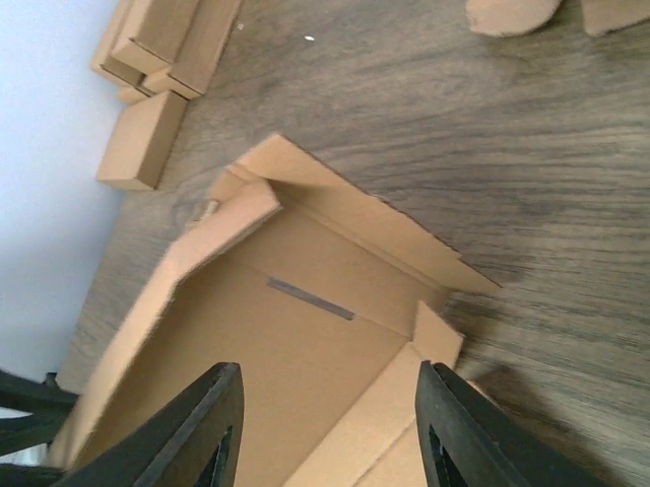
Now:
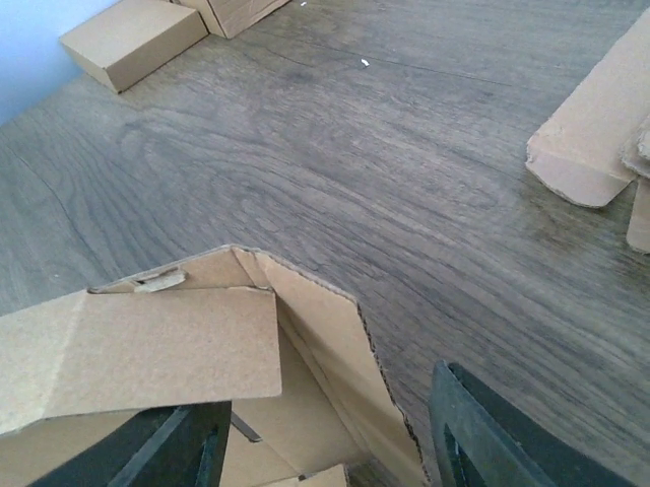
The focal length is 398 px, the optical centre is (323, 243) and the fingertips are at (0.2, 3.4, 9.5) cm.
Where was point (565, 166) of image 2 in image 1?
[505, 7]
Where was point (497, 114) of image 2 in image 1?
[432, 3]
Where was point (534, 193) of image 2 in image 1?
[495, 47]
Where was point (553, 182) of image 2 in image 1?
[498, 29]
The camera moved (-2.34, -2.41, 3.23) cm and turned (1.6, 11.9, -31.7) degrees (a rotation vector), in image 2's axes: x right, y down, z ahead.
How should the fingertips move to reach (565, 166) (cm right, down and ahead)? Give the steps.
Same point in image 1: (505, 7)
Lens distortion: small
Without the rotation = (505, 7) rotated by (-1.6, -11.9, 31.7) degrees = (496, 138)
Disparity in x = 496 - 565 = -69 px
Pixels from centre = 496 - 323 = 173 px
Depth = (focal length · move right - pixels from centre · move ahead) / disparity = (398 · (-2.34) - 173 · 3.23) / (-69) = (-931.32 - 558.79) / (-69) = -1490.11 / (-69) = 21.6 cm
Right of the camera ≈ 13.3 cm
Down from the camera ≈ -4.2 cm
Offset = (right, down, depth) - fingertips = (13.3, -4.2, 21.6) - (0.2, 3.4, 9.5) = (13.1, -7.6, 12.1) cm
If I closed now, would that point be between the fingertips? no
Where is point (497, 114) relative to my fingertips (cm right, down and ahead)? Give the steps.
Same point in image 1: (432, 3)
Lens distortion: small
Without the rotation = (432, 3) rotated by (-1.6, -11.9, 31.7) degrees = (447, 96)
Disparity in x = 447 - 497 = -50 px
Pixels from centre = 447 - 323 = 124 px
Depth = (focal length · move right - pixels from centre · move ahead) / disparity = (398 · (-2.34) - 124 · 3.23) / (-50) = (-931.32 - 400.52) / (-50) = -1331.84 / (-50) = 26.6 cm
Right of the camera ≈ 11.8 cm
Down from the camera ≈ -8.7 cm
Offset = (right, down, depth) - fingertips = (11.8, -8.7, 26.6) - (0.2, 3.4, 9.5) = (11.6, -12.1, 17.1) cm
If I closed now, would that point be between the fingertips? no
